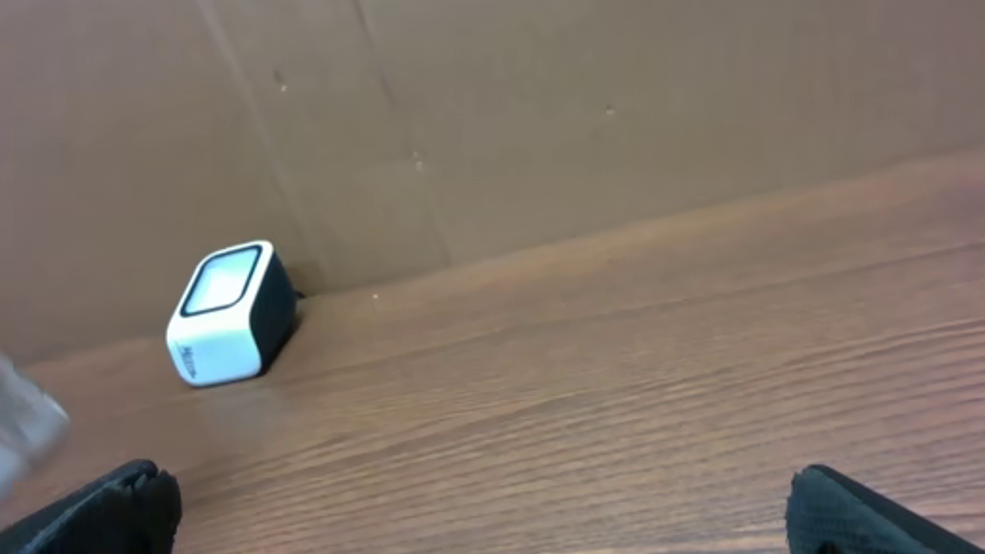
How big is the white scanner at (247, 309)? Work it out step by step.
Real size ≈ 12.7 cm
Edge pixels: (165, 337), (297, 293)
Size in the image = √((297 - 165)² + (337 - 293)²) = 139 px
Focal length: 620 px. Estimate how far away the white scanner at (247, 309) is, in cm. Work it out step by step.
Distance from the camera = focal length × real size / size in the image = 620 × 12.7 / 139 = 56.6 cm
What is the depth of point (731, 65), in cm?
54.3
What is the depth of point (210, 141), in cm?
63.1
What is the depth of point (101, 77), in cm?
61.1
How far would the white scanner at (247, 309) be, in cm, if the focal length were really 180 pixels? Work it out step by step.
Distance from the camera = focal length × real size / size in the image = 180 × 12.7 / 139 = 16.4 cm
